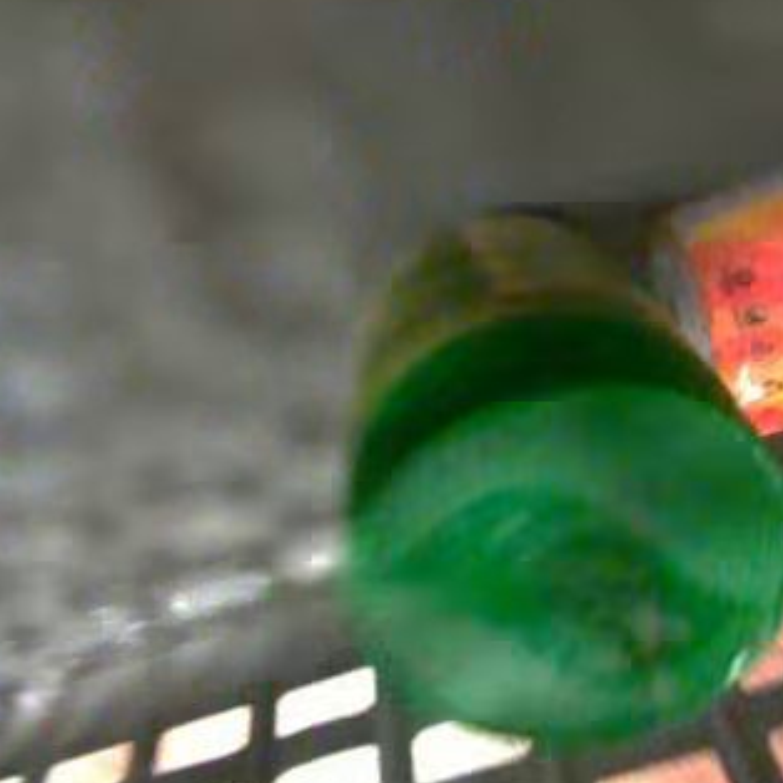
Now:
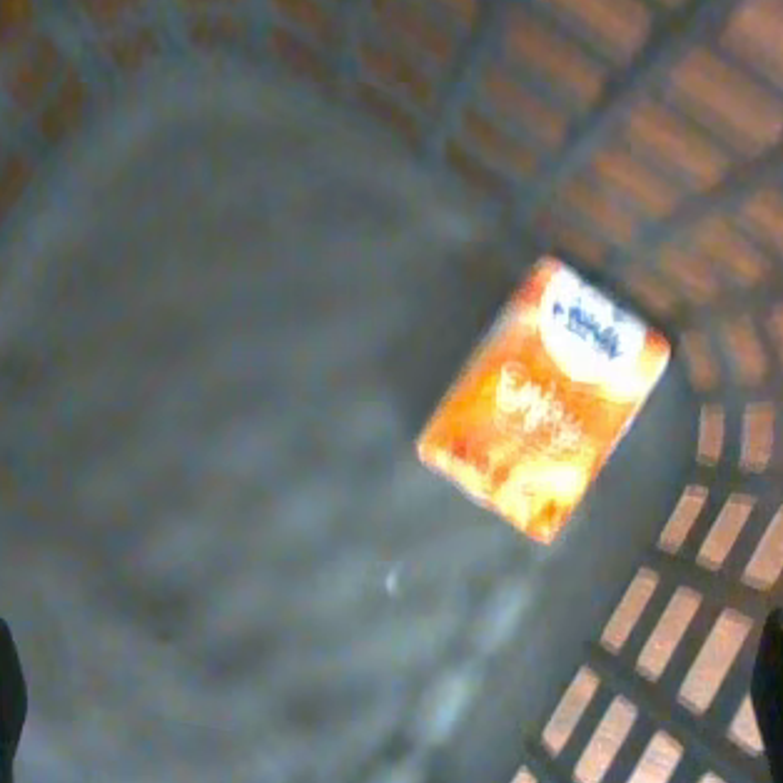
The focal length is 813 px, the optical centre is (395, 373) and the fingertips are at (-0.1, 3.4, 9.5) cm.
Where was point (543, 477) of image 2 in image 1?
out of view
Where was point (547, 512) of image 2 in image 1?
[766, 412]
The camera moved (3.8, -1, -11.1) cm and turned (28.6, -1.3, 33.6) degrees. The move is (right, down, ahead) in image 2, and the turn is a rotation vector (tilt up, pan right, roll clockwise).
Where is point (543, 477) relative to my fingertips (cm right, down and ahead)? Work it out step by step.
Match in image 1: out of view, so can't triangulate
Estimated depth ≈ 25.9 cm
Right of the camera = (x - centre x) · depth / focal length = (543 - 395) · 25.9 / 813 = 4.7 cm
Down from the camera = (y - centre y) · depth / focal length = (477 - 373) · 25.9 / 813 = 3.3 cm
From the fingertips = (right, down, depth) - fingertips = (4.7, 3.3, 25.9) - (-0.1, 3.4, 9.5) = (4.8, -0.1, 16.4) cm
If I closed now, would that point be between the fingertips? no
